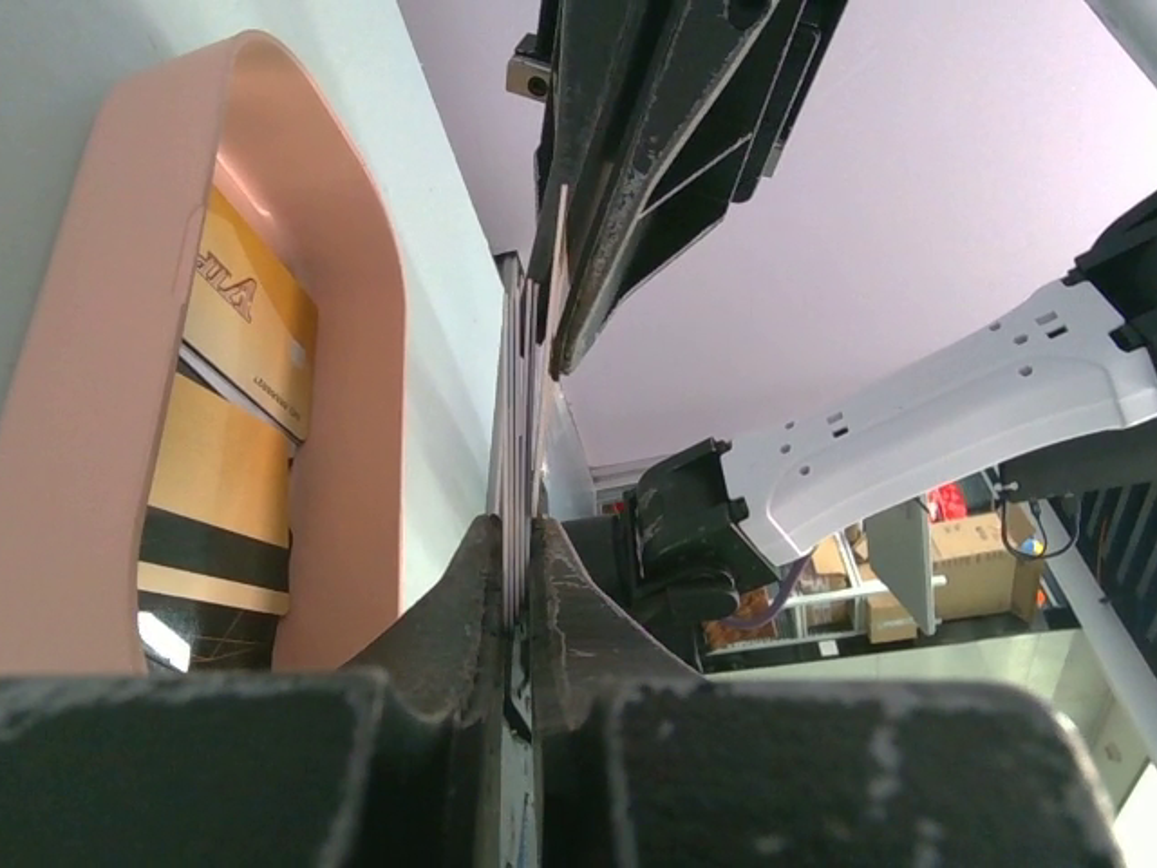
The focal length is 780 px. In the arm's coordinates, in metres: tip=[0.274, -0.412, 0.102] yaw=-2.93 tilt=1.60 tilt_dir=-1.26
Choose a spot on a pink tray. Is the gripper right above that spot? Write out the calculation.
Pink tray: at (35, 525)
Going straight down, the gripper lands at: (155, 601)
Offset right in the image ≈ -0.042 m
Offset up in the image ≈ -0.014 m, after correcting for the viewing angle (in raw pixels, the point is above the landing spot)
Image right, in the arm's axes = (cos(yaw), sin(yaw)) = (cos(-2.93), sin(-2.93)) = (-0.978, -0.210)
Image up, in the arm's axes = (-sin(yaw), cos(yaw)) = (0.210, -0.978)
Move = offset right × image right + offset up × image up = -0.042 × (-0.978, -0.210) + (-0.014) × (0.210, -0.978) = (0.038, 0.023) m
Goal = tip + move = (0.274, -0.412) + (0.038, 0.023) = (0.312, -0.389) m
Length of the move = √(0.038² + 0.023²) = 0.044 m
Lined up (within 0.02 m)? 0.044 ≥ 0.02, so no
